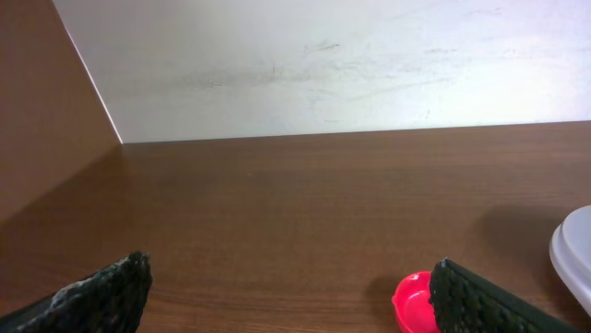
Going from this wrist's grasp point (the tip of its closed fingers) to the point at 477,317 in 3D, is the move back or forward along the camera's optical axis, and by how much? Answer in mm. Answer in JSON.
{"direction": "back", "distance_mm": 22}

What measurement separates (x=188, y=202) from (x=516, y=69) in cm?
59.1

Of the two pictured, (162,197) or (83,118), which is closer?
(162,197)

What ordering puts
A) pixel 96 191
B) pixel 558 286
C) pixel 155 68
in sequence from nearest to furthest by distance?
pixel 558 286, pixel 96 191, pixel 155 68

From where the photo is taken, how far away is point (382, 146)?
1.779 feet

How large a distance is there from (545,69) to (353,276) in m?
0.501

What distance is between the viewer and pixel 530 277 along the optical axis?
10.81 inches

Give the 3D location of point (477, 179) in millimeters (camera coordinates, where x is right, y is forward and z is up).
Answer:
(255, 416, -18)

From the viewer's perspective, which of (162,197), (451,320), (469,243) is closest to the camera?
(451,320)

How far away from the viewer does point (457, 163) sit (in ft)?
1.512

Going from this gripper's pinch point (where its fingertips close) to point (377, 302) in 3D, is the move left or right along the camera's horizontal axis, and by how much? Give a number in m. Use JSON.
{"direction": "right", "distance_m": 0.076}

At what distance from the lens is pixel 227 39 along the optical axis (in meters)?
0.572

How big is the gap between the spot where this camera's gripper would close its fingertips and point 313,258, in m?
0.244

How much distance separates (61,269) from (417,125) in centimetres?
61.2

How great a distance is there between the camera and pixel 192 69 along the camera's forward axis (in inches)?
24.14

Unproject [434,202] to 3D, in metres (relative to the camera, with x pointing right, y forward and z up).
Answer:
(0.180, 0.387, -0.045)

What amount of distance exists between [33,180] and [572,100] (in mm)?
971

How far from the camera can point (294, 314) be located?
0.273 meters

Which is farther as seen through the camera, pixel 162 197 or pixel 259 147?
pixel 259 147

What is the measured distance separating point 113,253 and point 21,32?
1.501 ft

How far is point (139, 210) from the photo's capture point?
45.6 cm

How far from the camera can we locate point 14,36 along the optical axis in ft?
1.699

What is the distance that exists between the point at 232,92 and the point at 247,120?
66mm

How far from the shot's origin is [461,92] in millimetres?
547

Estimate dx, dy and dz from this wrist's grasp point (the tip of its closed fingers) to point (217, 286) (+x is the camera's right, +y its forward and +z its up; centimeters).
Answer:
(-8.1, 21.7, -9.1)

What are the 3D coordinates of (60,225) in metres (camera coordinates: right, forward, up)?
(-0.355, 0.448, -0.088)

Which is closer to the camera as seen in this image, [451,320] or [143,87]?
[451,320]
